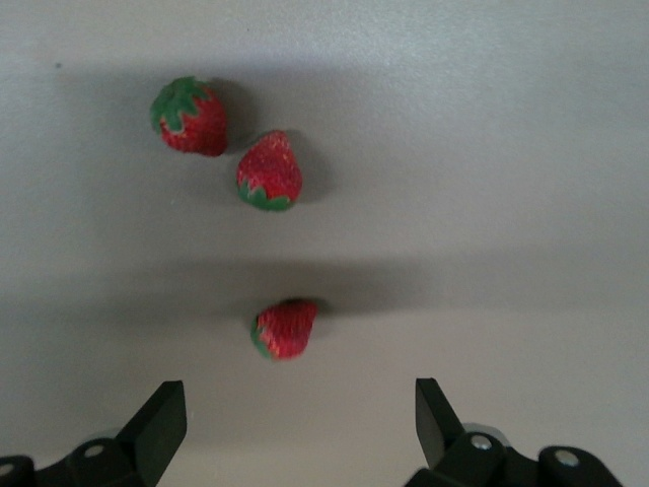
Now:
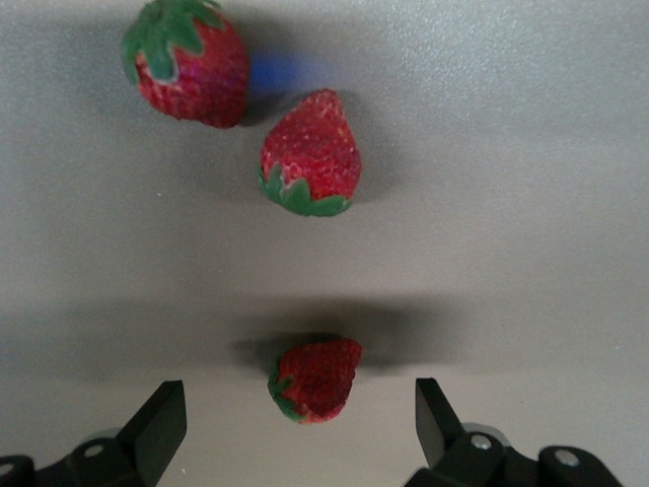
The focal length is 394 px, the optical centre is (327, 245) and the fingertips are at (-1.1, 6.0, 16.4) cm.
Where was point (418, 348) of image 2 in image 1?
[376, 297]
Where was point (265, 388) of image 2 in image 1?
[246, 334]
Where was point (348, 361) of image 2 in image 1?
[306, 314]
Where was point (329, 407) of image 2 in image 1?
[293, 349]
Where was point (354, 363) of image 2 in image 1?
[311, 319]
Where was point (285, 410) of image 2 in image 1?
[261, 349]
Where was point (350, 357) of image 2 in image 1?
[308, 311]
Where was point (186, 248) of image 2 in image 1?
[189, 236]
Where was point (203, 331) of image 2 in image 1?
[200, 294]
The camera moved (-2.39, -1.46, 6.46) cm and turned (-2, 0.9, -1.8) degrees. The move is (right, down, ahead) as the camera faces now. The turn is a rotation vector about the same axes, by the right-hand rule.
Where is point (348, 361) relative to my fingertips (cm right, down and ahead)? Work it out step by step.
In image 1: (306, 314)
Lens distortion: small
With the camera's turn undone = (306, 314) rotated by (2, -0.9, 1.8) degrees = (298, 299)
Disparity in y = 299 − 361 = -62 px
Pixels from centre = 299 − 245 = 54 px
Depth = (focal length × move down − pixels from centre × move ahead) ÷ disparity = (394 × (-1.46) − 54 × 6.46) ÷ (-62) = (-575.24 − 348.84) ÷ (-62) = -924.08 ÷ (-62) = 14.9 cm
Right of the camera = (x − centre x) × depth ÷ focal length = (348 − 327) × 14.9 ÷ 394 = 0.8 cm
Down from the camera = (y − centre y) × depth ÷ focal length = (361 − 245) × 14.9 ÷ 394 = 4.4 cm
Offset = (right, down, depth) − fingertips = (0.8, 4.4, 14.9) − (-1.1, 6.0, 16.4) = (1.9, -1.6, -1.5) cm
Would the fingertips close on that exact spot? maybe
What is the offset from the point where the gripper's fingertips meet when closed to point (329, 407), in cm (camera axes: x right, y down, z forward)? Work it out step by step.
In image 1: (293, 349)
Lens distortion: small
With the camera's turn undone = (293, 349) rotated by (2, -0.9, 1.8) degrees = (284, 333)
Disparity in y = 333 − 407 = -74 px
Pixels from centre = 333 − 245 = 88 px
Depth = (focal length × move down − pixels from centre × move ahead) ÷ disparity = (394 × (-1.46) − 88 × 6.46) ÷ (-74) = (-575.24 − 568.48) ÷ (-74) = -1143.72 ÷ (-74) = 15.5 cm
Right of the camera = (x − centre x) × depth ÷ focal length = (329 − 327) × 15.5 ÷ 394 = 0.1 cm
Down from the camera = (y − centre y) × depth ÷ focal length = (407 − 245) × 15.5 ÷ 394 = 6.4 cm
Offset = (right, down, depth) − fingertips = (0.1, 6.4, 15.5) − (-1.1, 6.0, 16.4) = (1.2, 0.4, -0.9) cm
Would the fingertips close on that exact spot? yes
